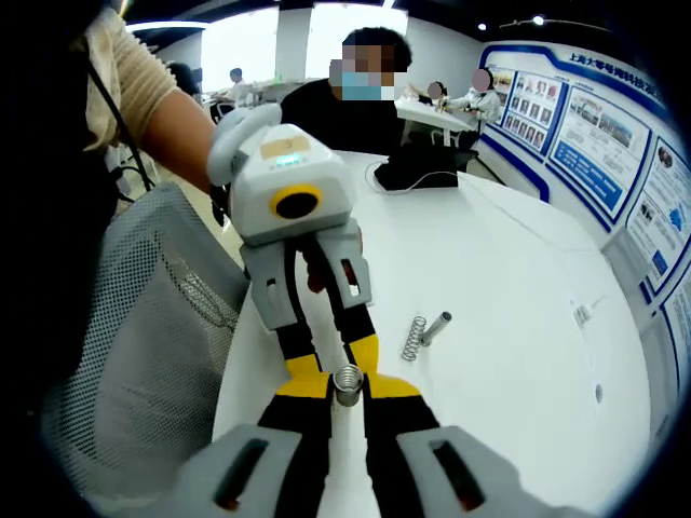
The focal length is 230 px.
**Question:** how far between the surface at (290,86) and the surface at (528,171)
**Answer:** 4037 millimetres

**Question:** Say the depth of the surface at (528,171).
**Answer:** 2017 millimetres

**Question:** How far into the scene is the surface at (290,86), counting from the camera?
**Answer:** 3064 millimetres

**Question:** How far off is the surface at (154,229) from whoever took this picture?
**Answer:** 156 millimetres

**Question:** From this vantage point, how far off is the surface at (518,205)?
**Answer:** 532 millimetres

